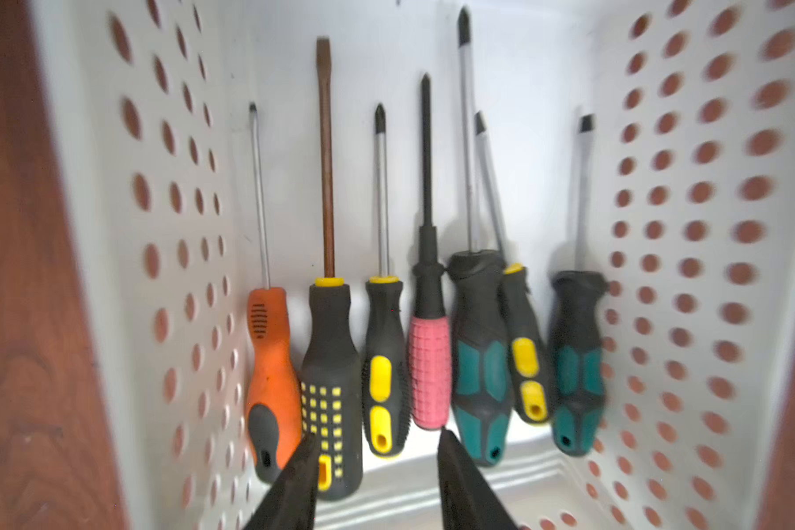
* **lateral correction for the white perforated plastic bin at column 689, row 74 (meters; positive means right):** 0.13
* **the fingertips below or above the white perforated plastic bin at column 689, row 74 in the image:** below
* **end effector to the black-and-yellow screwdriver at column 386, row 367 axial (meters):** 0.04
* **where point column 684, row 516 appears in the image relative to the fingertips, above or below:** below
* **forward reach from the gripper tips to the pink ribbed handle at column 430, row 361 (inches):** 2
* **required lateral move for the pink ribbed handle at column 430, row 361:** right
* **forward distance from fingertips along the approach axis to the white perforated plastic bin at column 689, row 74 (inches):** 3
